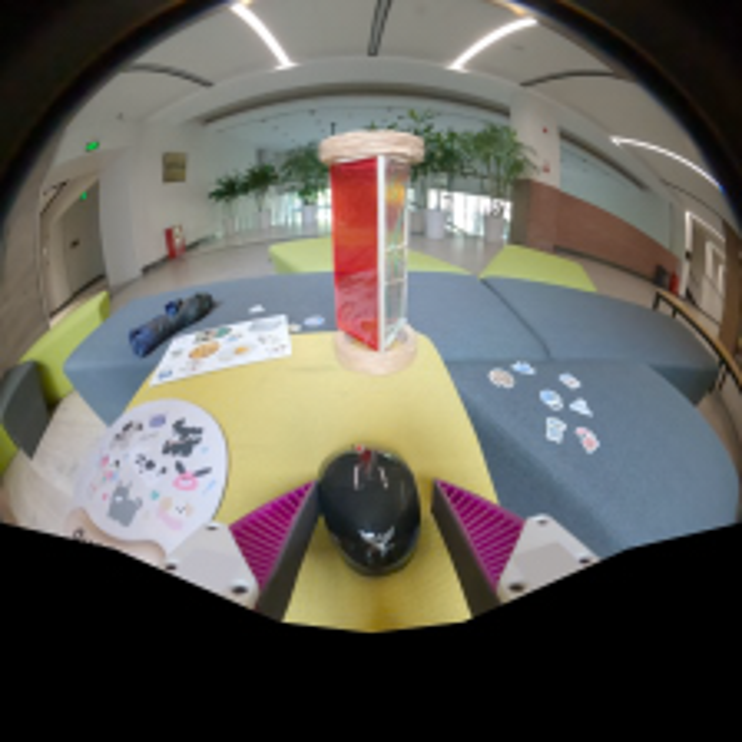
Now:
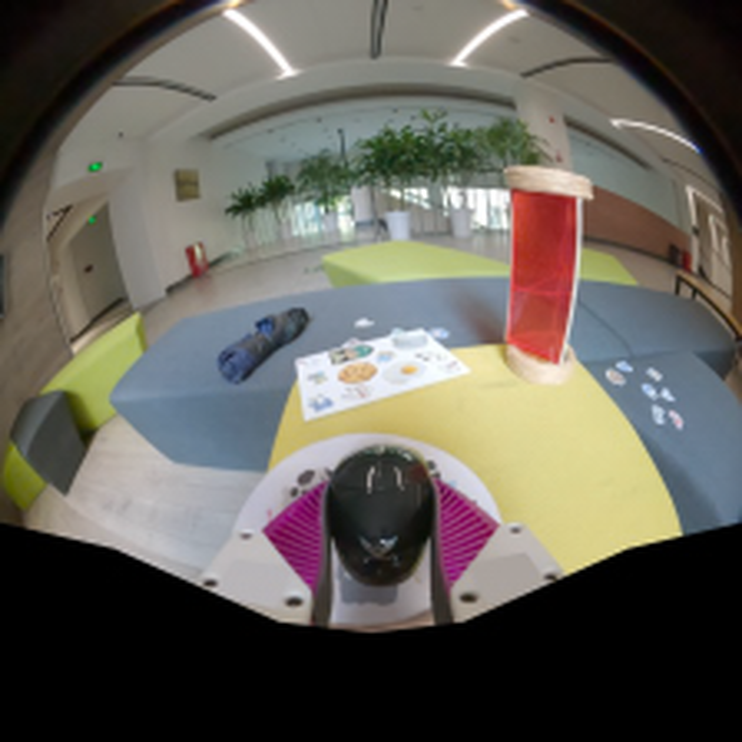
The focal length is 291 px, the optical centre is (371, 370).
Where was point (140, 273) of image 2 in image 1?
[120, 251]
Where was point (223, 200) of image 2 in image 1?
[208, 184]
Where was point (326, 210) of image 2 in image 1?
[305, 201]
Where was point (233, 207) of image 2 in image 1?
[217, 192]
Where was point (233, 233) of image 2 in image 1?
[214, 218]
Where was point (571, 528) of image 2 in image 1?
hidden
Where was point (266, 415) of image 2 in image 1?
hidden
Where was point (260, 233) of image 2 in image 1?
[240, 220]
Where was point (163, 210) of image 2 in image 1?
[149, 191]
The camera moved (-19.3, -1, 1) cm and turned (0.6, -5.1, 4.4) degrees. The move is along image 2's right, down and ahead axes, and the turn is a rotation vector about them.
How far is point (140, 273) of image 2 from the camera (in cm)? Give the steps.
In image 1: (120, 251)
Lens distortion: too large to triangulate
Depth ≈ 326.7 cm
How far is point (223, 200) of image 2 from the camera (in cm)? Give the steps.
In image 1: (208, 184)
Lens distortion: too large to triangulate
Depth ≈ 475.6 cm
